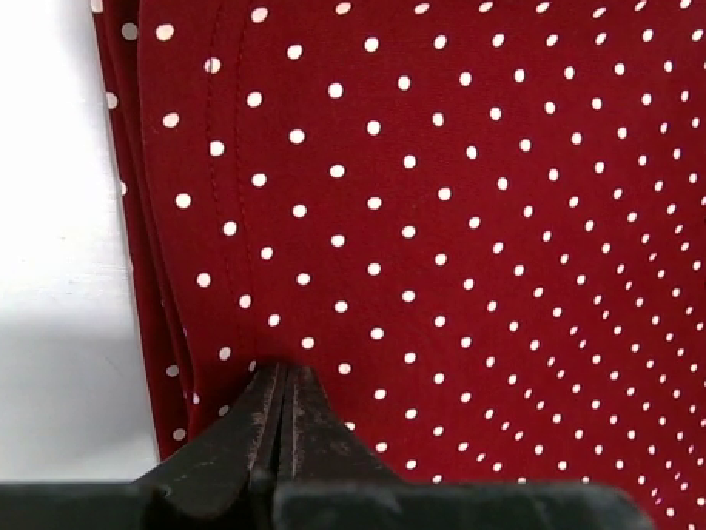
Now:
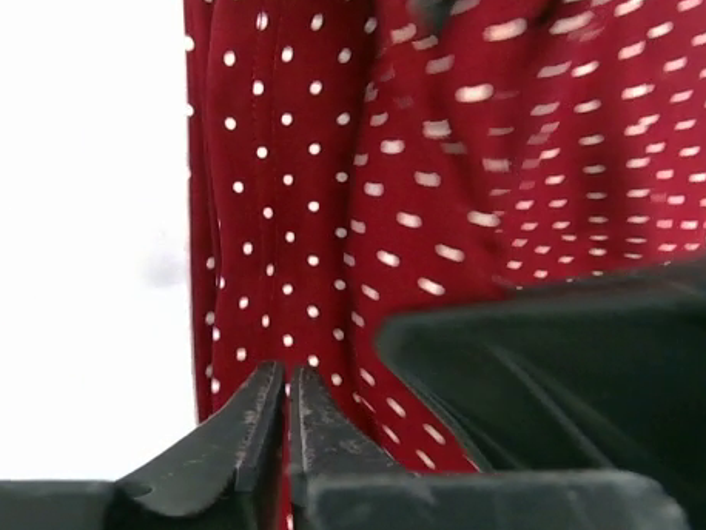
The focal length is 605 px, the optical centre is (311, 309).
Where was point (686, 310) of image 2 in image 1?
moved
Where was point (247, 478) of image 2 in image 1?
on the gripper
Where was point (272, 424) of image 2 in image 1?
on the gripper
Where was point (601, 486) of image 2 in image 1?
on the gripper
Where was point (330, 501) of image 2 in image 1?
on the gripper
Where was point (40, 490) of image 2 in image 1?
on the gripper
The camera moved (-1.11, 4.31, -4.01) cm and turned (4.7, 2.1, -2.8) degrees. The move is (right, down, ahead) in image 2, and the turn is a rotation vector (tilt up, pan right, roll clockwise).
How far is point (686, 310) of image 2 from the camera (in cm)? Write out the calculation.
In image 1: it moved, so can't triangulate
Depth by eye ~ 9.6 cm
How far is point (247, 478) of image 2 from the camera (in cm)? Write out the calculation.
In image 1: it moves with the camera, so can't triangulate
Depth by eye ~ 7.9 cm
